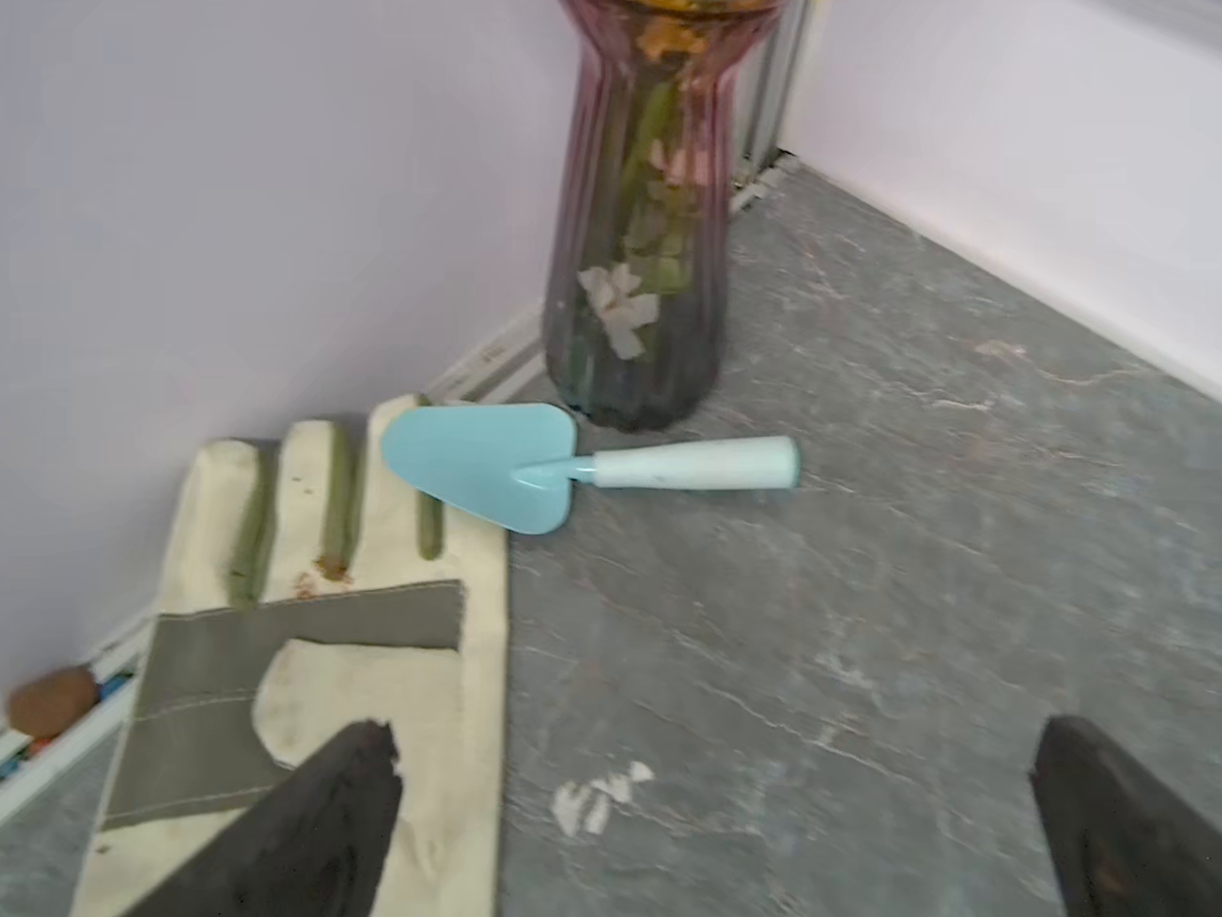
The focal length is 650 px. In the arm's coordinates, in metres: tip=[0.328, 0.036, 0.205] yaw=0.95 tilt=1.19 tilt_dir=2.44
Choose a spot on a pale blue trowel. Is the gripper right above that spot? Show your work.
Pale blue trowel: at (506, 465)
Spot straight below the gripper: (597, 901)
Offset right in the picture ≈ -0.062 m
Offset up in the picture ≈ 0.162 m
Picture right, in the arm's axes = (cos(yaw), sin(yaw)) = (cos(0.95), sin(0.95)) = (0.582, 0.813)
Picture up, in the arm's axes = (-sin(yaw), cos(yaw)) = (-0.813, 0.582)
Move = offset right · picture right + offset up · picture up = -0.062 · (0.582, 0.813) + 0.162 · (-0.813, 0.582) = (-0.168, 0.044) m
Goal = tip + move = (0.328, 0.036) + (-0.168, 0.044) = (0.160, 0.080) m
Length of the move = √((-0.168)² + 0.044²) = 0.174 m
Lined up (within 0.02 m)? 0.174 ≥ 0.02, so no
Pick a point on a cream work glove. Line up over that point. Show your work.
Cream work glove: at (328, 624)
Spot straight below the gripper: (597, 901)
Offset right in the picture ≈ -0.122 m
Offset up in the picture ≈ 0.086 m
Picture right, in the arm's axes = (cos(yaw), sin(yaw)) = (cos(0.95), sin(0.95)) = (0.582, 0.813)
Picture up, in the arm's axes = (-sin(yaw), cos(yaw)) = (-0.813, 0.582)
Move = offset right · picture right + offset up · picture up = -0.122 · (0.582, 0.813) + 0.086 · (-0.813, 0.582) = (-0.141, -0.049) m
Goal = tip + move = (0.328, 0.036) + (-0.141, -0.049) = (0.187, -0.013) m
Length of the move = √((-0.141)² + (-0.049)²) = 0.149 m
Lined up to begin with (within 0.02 m)? 0.149 ≥ 0.02, so no
